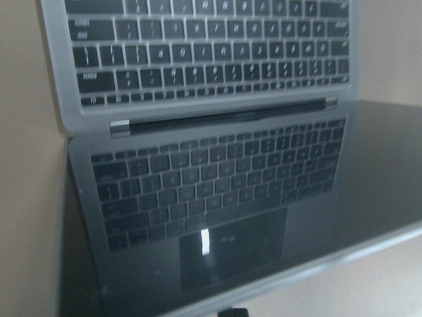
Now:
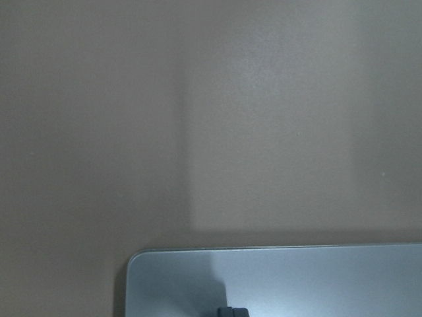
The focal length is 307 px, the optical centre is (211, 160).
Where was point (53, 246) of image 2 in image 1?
out of view
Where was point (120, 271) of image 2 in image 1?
out of view
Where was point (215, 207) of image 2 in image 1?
out of view
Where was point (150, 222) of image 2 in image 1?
out of view
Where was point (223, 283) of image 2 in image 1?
out of view
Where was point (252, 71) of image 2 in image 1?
out of view
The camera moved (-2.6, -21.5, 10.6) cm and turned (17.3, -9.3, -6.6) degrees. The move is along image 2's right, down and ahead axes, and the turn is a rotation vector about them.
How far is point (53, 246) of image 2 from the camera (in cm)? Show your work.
Match in image 1: out of view, so can't triangulate
Depth ≈ 16.2 cm
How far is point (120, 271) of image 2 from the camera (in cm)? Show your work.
Match in image 1: out of view, so can't triangulate
Depth ≈ 16.8 cm
